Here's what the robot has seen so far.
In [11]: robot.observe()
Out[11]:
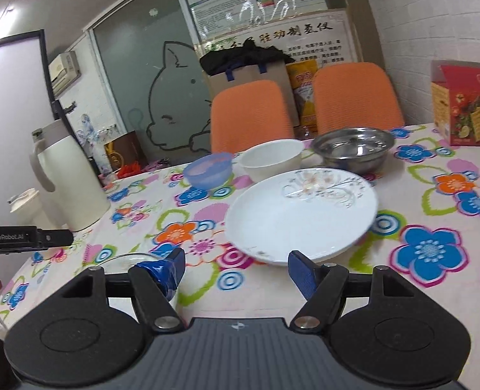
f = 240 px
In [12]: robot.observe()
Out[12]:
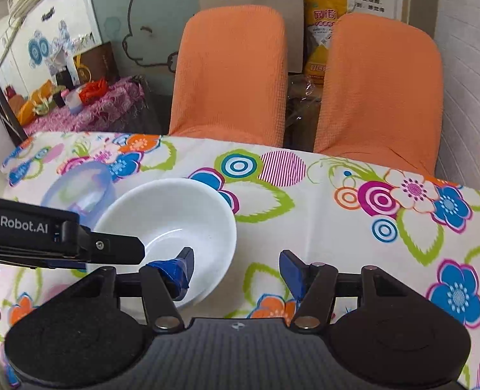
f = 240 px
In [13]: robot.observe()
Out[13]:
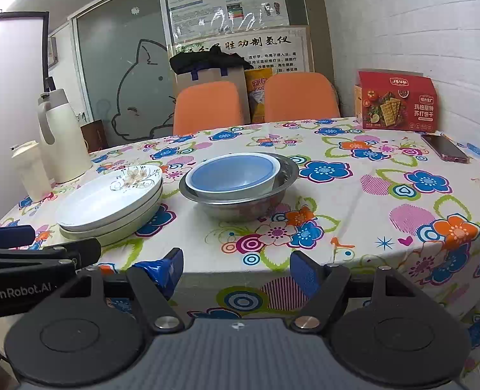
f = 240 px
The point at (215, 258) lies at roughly 8.8 inches from the camera.
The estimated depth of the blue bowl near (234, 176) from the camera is 13.0 inches.
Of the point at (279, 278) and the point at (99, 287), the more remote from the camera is the point at (279, 278).
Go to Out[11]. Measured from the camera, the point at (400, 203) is 9.8 inches away.
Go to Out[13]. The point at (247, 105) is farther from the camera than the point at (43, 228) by 39.8 inches.
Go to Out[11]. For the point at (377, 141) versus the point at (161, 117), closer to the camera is the point at (377, 141).
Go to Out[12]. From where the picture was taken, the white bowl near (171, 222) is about 8.1 inches away.
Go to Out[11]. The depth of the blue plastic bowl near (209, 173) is 15.9 inches.
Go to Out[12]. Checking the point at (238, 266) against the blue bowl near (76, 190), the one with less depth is the point at (238, 266).
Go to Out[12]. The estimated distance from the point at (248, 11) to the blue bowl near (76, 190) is 23.7 inches.
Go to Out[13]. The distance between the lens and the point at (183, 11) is 47.9 inches.
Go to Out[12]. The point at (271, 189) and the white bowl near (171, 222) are 4.0 inches apart.
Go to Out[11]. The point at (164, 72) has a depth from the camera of 55.9 inches.
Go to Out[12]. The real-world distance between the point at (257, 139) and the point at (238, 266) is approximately 20.6 inches.
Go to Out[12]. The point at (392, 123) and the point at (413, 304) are 25.9 inches apart.
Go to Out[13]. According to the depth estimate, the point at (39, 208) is 15.8 inches from the camera.
